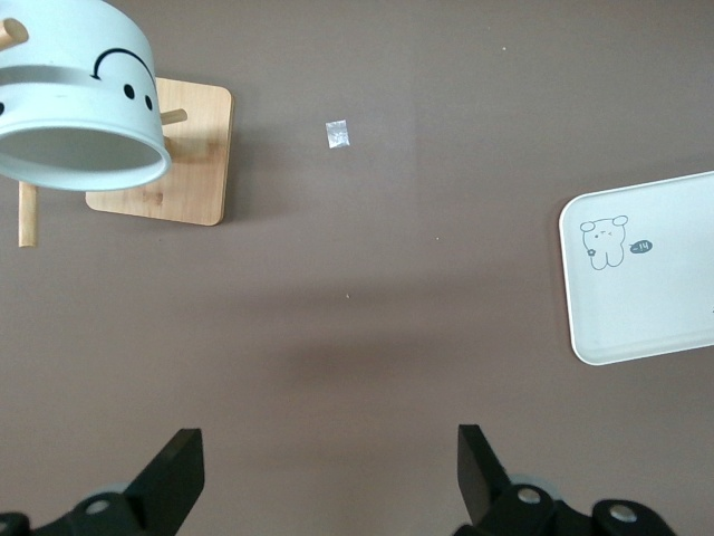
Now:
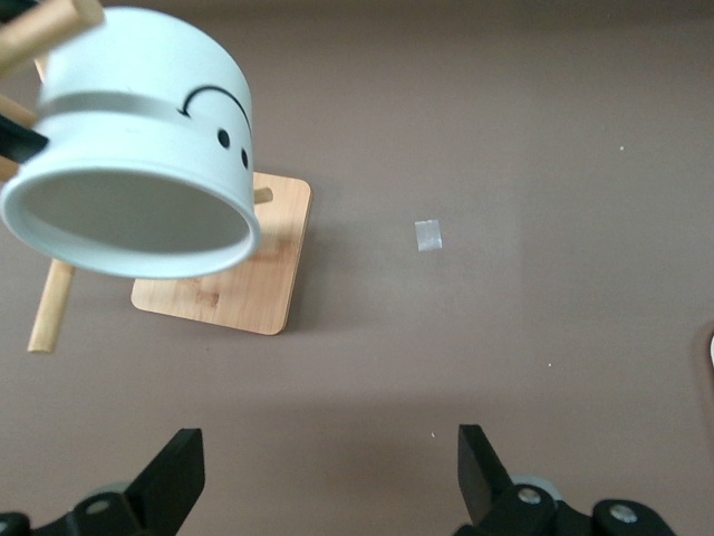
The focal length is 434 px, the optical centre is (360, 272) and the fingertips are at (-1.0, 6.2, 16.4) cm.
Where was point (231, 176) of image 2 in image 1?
[140, 120]
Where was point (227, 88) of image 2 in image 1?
[126, 48]
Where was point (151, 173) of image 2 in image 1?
[79, 127]
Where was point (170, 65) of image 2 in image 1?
[78, 37]
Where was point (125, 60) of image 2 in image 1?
[43, 38]
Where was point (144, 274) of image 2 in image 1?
[91, 188]
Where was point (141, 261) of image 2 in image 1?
[86, 178]
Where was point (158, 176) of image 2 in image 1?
[85, 129]
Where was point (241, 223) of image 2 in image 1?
[154, 152]
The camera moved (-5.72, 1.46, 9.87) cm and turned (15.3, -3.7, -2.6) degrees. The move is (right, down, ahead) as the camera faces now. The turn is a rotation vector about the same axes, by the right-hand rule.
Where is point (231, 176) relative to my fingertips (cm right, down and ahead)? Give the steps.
Same point in image 1: (140, 120)
Lens distortion: small
With the camera's turn undone = (140, 120) rotated by (-15.3, 3.7, 2.6) degrees = (189, 236)
Shift in y = 236 - 176 = 60 px
Pixels from centre = 236 - 272 = -36 px
Depth = (focal length · move down - pixels from centre · move ahead) / shift = (434 · 1.46 - (-36) · 9.87) / 60 = (633.64 - (-355.32)) / 60 = 988.96 / 60 = 16.5 cm
Right of the camera = (x - centre x) · depth / focal length = (231 - 360) · 16.5 / 434 = -4.9 cm
Down from the camera = (y - centre y) · depth / focal length = (176 - 272) · 16.5 / 434 = -3.6 cm
From the fingertips = (right, down, depth) - fingertips = (-4.9, -3.6, 16.5) - (-1.0, 6.2, 16.4) = (-3.9, -9.8, 0.1) cm
Between the fingers? no
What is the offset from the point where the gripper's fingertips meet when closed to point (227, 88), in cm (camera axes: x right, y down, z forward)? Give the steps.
Same point in image 1: (126, 48)
Lens distortion: small
With the camera's turn undone = (126, 48) rotated by (-15.3, 3.7, 2.6) degrees = (187, 176)
Shift in y = 176 - 88 = 88 px
Pixels from centre = 176 - 272 = -96 px
Depth = (focal length · move down - pixels from centre · move ahead) / shift = (434 · 1.46 - (-96) · 9.87) / 88 = (633.64 - (-947.52)) / 88 = 1581.16 / 88 = 18.0 cm
Right of the camera = (x - centre x) · depth / focal length = (227 - 360) · 18.0 / 434 = -5.5 cm
Down from the camera = (y - centre y) · depth / focal length = (88 - 272) · 18.0 / 434 = -7.6 cm
From the fingertips = (right, down, depth) - fingertips = (-5.5, -7.6, 18.0) - (-1.0, 6.2, 16.4) = (-4.5, -13.8, 1.6) cm
Between the fingers? no
